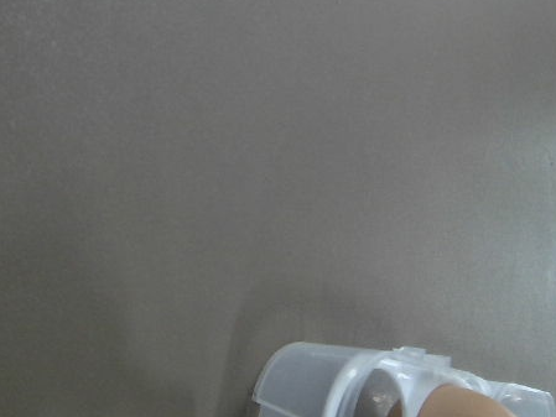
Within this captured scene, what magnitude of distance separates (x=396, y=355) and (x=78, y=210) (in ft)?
0.364

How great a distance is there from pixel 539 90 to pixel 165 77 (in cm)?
30.3

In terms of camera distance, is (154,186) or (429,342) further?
(429,342)

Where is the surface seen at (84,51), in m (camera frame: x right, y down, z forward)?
(-0.050, -0.041, 0.146)

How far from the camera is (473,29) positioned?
31.9 centimetres

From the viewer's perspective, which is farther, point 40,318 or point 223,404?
point 223,404

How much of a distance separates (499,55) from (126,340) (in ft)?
0.927

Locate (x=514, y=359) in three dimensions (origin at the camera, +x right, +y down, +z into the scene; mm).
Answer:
(136, 87, 344)

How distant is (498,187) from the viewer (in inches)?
13.18

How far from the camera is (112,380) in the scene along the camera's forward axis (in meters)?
0.149

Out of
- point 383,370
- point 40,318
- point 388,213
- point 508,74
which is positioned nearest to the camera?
point 40,318

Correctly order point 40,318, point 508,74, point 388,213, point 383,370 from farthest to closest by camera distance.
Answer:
point 508,74 > point 388,213 > point 383,370 > point 40,318

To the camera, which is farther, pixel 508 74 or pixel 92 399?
pixel 508 74

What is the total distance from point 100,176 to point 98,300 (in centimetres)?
3.2

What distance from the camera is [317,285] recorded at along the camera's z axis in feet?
0.700

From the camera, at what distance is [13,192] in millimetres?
131

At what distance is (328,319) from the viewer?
218mm

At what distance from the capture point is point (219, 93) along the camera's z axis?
0.593 feet

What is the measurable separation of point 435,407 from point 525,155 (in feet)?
0.717

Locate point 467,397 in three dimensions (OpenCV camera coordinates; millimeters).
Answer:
(64, 65, 202)

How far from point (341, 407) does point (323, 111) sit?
0.352 ft

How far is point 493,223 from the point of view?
12.95 inches

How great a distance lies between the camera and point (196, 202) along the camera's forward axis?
0.566 ft
